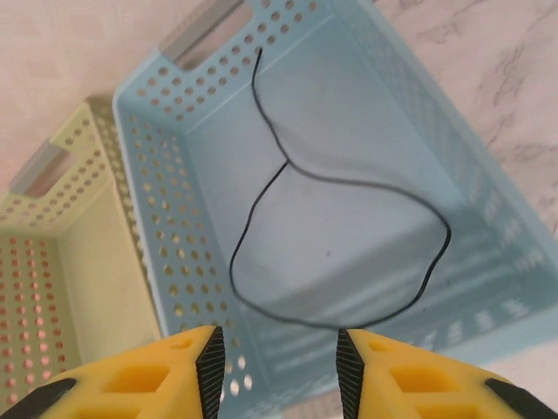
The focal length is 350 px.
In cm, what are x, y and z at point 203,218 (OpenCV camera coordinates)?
(-6.9, 0.6, 31.6)

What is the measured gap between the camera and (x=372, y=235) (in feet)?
0.814

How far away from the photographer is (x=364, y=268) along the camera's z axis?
0.247m

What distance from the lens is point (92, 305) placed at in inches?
15.16

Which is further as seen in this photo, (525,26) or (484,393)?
(525,26)

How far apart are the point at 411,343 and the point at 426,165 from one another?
0.119m

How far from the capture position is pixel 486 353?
137 mm

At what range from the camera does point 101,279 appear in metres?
0.387

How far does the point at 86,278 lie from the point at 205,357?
388 mm

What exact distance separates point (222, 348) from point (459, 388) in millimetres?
58

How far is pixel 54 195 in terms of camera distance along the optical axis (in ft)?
1.299

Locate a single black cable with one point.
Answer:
(288, 162)

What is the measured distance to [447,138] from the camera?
0.183 m

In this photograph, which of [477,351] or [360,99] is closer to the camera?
[477,351]

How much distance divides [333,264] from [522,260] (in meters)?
0.120

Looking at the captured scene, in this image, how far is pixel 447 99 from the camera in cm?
16.5

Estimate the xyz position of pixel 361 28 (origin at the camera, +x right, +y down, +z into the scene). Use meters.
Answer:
(0.057, -0.127, 0.237)

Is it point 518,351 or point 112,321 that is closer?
point 518,351
